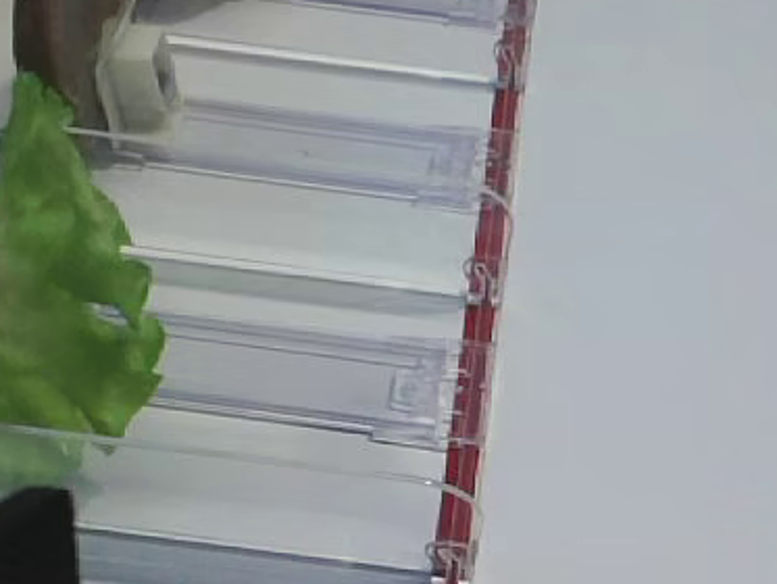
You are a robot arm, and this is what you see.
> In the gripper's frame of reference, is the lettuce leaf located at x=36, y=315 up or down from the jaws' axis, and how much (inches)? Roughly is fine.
Down: 1 in.
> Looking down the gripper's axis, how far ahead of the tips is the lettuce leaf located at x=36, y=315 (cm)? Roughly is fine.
16 cm.
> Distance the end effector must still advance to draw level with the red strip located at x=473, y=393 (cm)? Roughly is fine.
20 cm.
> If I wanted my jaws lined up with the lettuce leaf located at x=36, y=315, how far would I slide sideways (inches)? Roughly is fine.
Left: 4 in.
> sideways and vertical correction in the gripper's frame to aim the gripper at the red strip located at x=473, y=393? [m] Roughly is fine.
Right: 0.01 m; down: 0.07 m.
